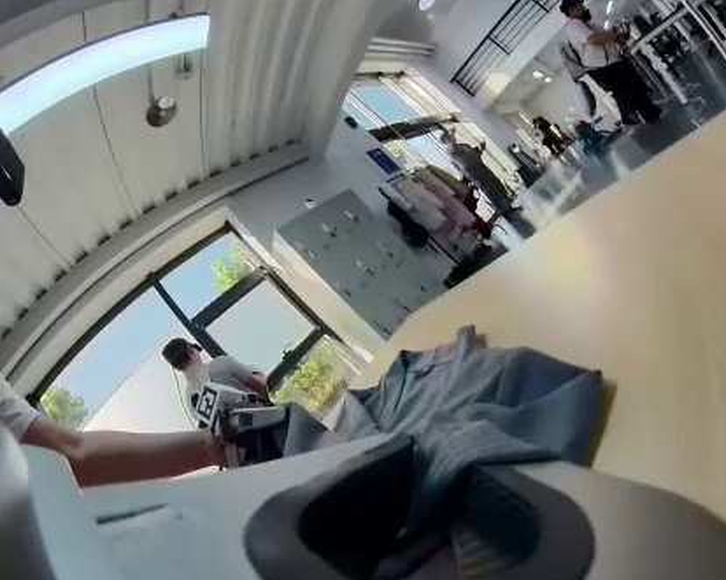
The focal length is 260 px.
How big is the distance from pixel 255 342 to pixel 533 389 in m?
2.634

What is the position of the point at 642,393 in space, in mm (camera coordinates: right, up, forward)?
(139, -52, 81)

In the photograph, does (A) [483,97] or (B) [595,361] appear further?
(A) [483,97]

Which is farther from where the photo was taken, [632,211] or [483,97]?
[483,97]

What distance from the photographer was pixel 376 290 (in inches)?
88.02

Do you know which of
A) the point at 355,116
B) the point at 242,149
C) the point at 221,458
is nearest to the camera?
the point at 221,458

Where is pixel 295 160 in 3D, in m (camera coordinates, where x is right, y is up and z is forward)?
(-0.820, 1.497, 2.983)

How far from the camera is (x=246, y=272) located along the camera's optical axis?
2746mm

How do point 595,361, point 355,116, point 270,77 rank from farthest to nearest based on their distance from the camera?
point 355,116, point 270,77, point 595,361

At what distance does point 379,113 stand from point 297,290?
4114 mm

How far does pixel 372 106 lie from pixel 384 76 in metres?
1.843

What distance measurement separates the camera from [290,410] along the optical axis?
391 mm

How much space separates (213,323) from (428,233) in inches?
95.47

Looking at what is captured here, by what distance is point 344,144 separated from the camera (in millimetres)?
3517

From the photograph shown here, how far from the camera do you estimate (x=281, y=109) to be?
245.7 cm

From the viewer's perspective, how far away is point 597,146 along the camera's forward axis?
2.579 metres

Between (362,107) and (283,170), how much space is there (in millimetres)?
2771

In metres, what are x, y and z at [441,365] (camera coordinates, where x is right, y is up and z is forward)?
(0.098, -0.097, 0.319)

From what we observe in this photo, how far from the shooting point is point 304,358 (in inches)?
100.80

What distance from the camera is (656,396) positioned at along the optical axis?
0.238 feet

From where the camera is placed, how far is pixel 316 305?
255.8 cm

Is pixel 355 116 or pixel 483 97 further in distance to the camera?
pixel 483 97

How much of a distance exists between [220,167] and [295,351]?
78.02 inches
